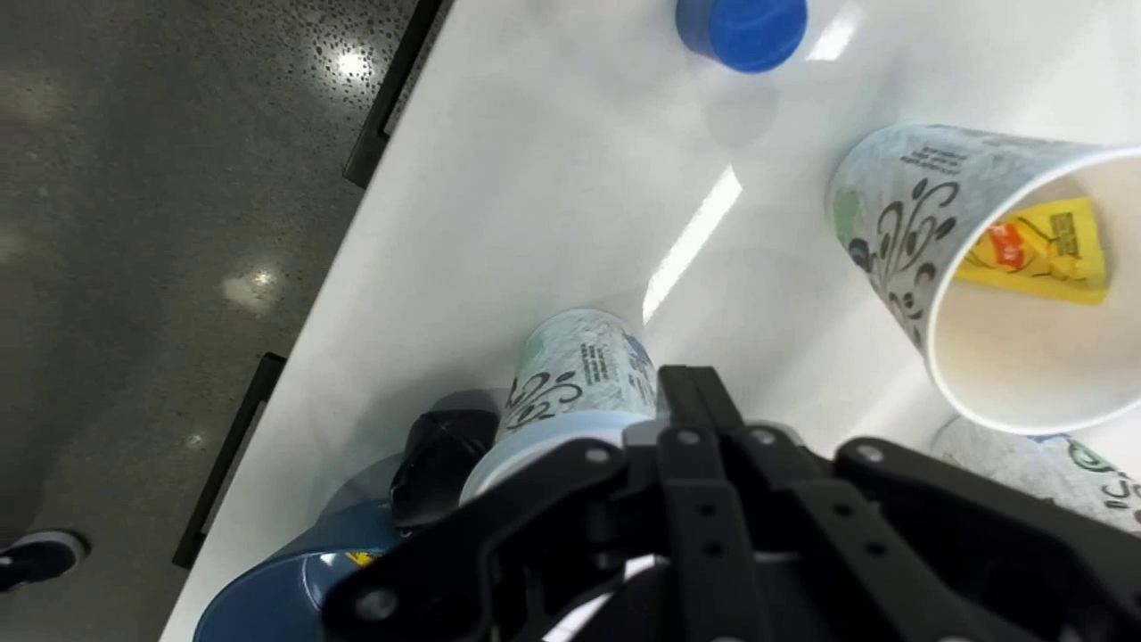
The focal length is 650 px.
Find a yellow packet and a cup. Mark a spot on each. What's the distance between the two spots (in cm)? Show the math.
Yellow packet: at (1036, 255), depth ≈ 22.9 cm
Cup: at (1031, 358), depth ≈ 22.1 cm
Offset in the image plane ≈ 3.6 cm
Depth offset = 22.9 − 22.1 = 0.8 cm
Straight-line distance = √(offset in the image plane² + depth offset²) = √(3.6² + 0.8²) = 3.7 cm
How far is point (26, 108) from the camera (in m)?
1.015
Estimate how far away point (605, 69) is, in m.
0.251
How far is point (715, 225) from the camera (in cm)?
28.2
